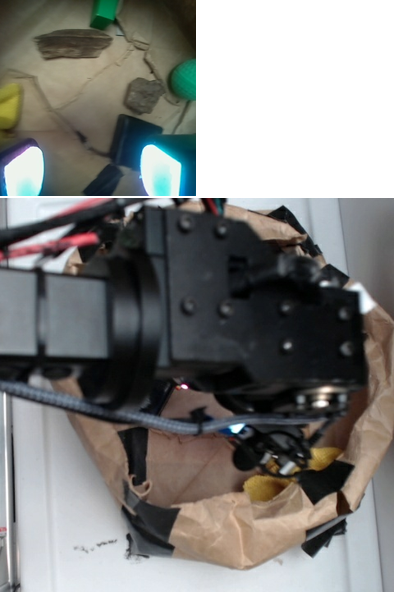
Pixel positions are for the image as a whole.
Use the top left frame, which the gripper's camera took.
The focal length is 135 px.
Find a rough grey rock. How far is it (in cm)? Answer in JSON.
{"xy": [143, 94], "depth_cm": 12.1}
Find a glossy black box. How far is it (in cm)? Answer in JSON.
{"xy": [130, 137], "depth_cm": 12.5}
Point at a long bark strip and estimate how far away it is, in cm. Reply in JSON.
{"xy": [72, 42], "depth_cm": 11.5}
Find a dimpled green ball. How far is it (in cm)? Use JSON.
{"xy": [193, 79], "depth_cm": 11.1}
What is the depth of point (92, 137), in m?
0.14
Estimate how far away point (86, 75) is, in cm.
13.4
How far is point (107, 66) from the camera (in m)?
0.14
